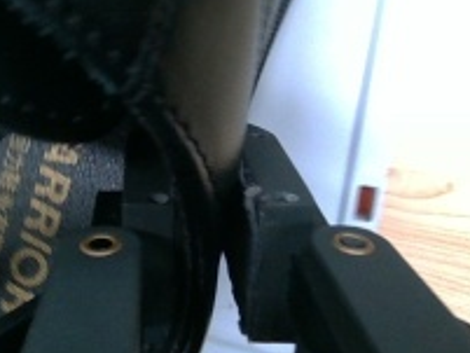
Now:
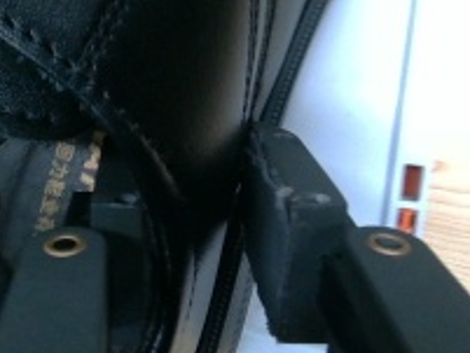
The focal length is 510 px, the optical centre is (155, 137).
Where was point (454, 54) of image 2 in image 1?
[409, 65]
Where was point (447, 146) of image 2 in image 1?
[398, 152]
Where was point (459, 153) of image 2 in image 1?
[409, 160]
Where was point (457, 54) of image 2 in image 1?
[411, 65]
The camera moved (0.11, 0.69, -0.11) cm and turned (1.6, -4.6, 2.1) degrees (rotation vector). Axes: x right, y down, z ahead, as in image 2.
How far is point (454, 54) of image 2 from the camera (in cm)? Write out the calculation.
In image 1: (409, 65)
Lens distortion: small
Without the rotation = (409, 65) rotated by (-1.6, 4.6, -2.1) degrees = (458, 66)
Shift in y = 66 - 54 = 12 px
Pixels from centre = 66 - 137 = -71 px
Depth = (focal length · move down - pixels from centre · move ahead) / shift = (510 · 0.69 - (-71) · (-0.11)) / 12 = (351.9 - 7.81) / 12 = 344.09 / 12 = 28.7 cm
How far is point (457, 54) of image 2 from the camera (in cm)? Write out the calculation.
In image 1: (411, 65)
Lens distortion: small
Without the rotation = (411, 65) rotated by (-1.6, 4.6, -2.1) degrees = (461, 66)
Shift in y = 66 - 54 = 12 px
Pixels from centre = 66 - 137 = -71 px
Depth = (focal length · move down - pixels from centre · move ahead) / shift = (510 · 0.69 - (-71) · (-0.11)) / 12 = (351.9 - 7.81) / 12 = 344.09 / 12 = 28.7 cm
